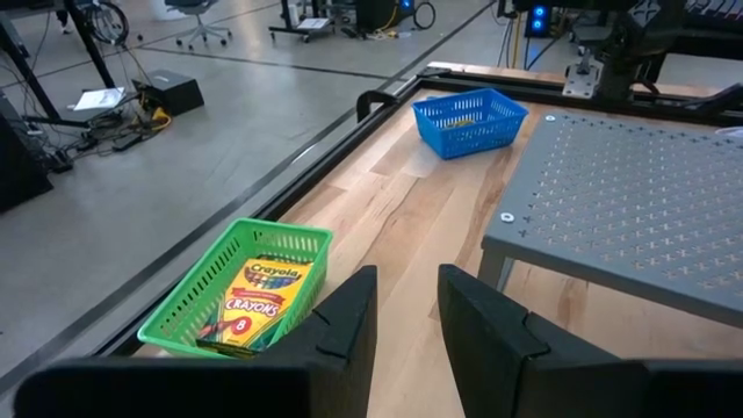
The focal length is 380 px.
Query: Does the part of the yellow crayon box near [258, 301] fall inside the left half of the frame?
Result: Yes
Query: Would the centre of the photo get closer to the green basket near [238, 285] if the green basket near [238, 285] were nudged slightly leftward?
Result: No
